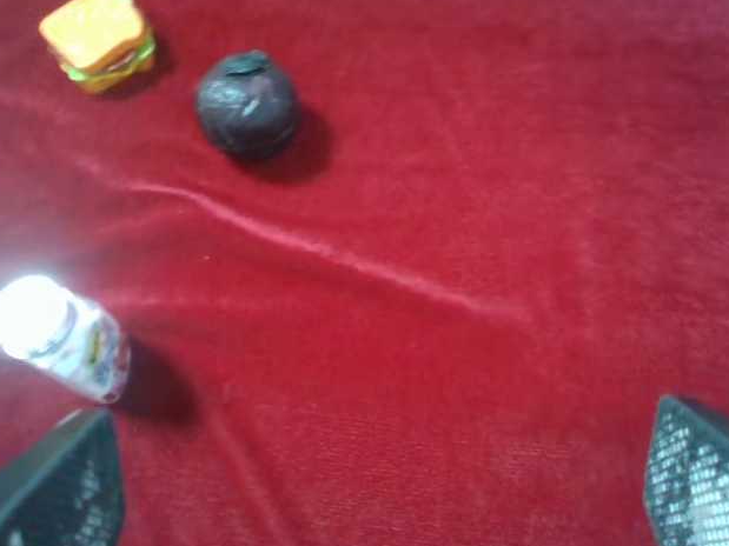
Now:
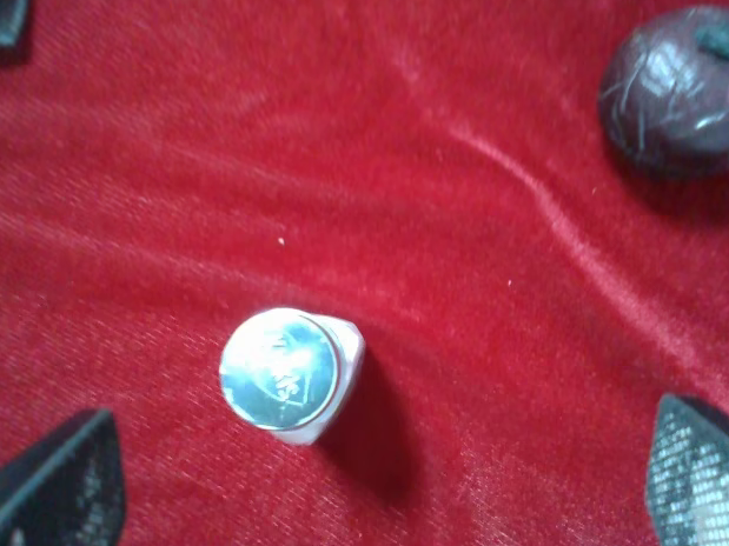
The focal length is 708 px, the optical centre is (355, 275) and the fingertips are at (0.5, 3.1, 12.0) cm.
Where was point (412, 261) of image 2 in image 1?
[139, 271]
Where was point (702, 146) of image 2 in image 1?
[255, 124]
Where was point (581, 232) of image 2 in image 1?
[236, 211]
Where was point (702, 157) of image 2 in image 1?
[261, 131]
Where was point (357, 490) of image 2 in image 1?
[158, 425]
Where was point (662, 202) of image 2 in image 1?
[276, 176]
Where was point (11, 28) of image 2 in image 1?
out of view
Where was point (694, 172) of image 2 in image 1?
[269, 144]
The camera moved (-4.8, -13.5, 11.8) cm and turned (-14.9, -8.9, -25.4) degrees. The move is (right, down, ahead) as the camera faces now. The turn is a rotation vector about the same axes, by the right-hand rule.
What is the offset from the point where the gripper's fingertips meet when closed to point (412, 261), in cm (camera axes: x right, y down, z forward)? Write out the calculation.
In image 1: (139, 271)
Lens distortion: small
Corrected for the turn = (139, 271) rotated by (14.9, 8.9, 25.4) degrees = (308, 20)
Parallax in y = 20 - 261 = -241 px
Pixels from centre = 20 - 275 = -255 px
Depth = (focal length * move down - pixels from centre * move ahead) / parallax = (708 * (-13.5) - (-255) * 11.8) / (-241) = (-9558 - (-3009)) / (-241) = -6549 / (-241) = 27.2 cm
Right of the camera = (x - centre x) * depth / focal length = (412 - 355) * 27.2 / 708 = 2.2 cm
Down from the camera = (y - centre y) * depth / focal length = (261 - 275) * 27.2 / 708 = -0.5 cm
From the fingertips = (right, down, depth) - fingertips = (2.2, -0.5, 27.2) - (0.5, 3.1, 12.0) = (1.7, -3.6, 15.2) cm
Between the fingers? no
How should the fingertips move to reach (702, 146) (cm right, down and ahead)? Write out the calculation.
In image 1: (255, 124)
Lens distortion: small
Corrected for the turn = (255, 124) rotated by (14.9, 8.9, 25.4) degrees = (483, -85)
Parallax in y = -85 - 146 = -231 px
Pixels from centre = -85 - 275 = -360 px
Depth = (focal length * move down - pixels from centre * move ahead) / parallax = (708 * (-13.5) - (-360) * 11.8) / (-231) = (-9558 - (-4248)) / (-231) = -5310 / (-231) = 23.0 cm
Right of the camera ~ 11.1 cm
Down from the camera ~ -4.1 cm
From the fingertips = (right, down, depth) - fingertips = (11.1, -4.1, 23.0) - (0.5, 3.1, 12.0) = (10.6, -7.2, 11.0) cm
Between the fingers? no
